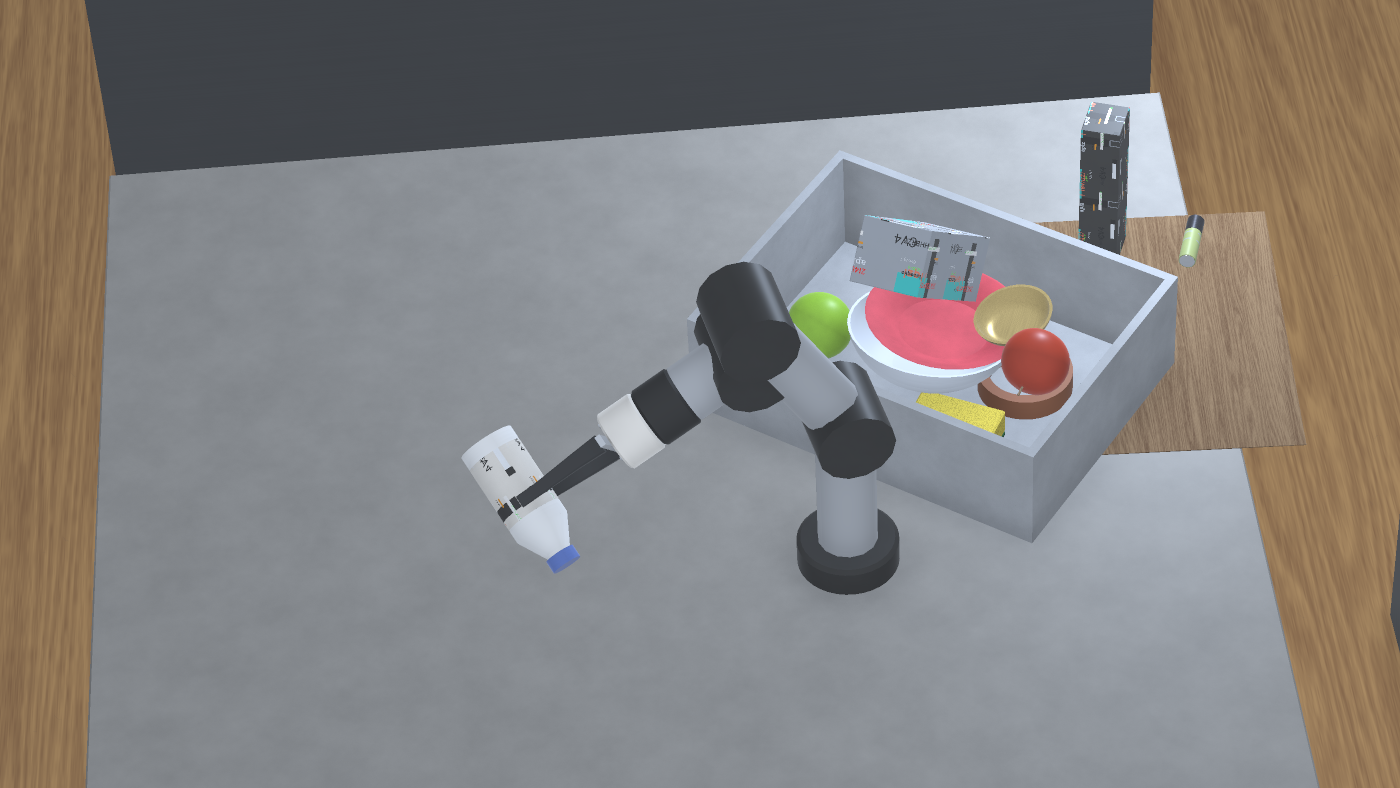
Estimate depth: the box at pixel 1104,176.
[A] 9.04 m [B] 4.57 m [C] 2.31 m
[B]
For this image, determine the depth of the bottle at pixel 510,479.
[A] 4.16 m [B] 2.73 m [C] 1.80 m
[A]
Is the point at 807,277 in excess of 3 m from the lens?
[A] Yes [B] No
[A]
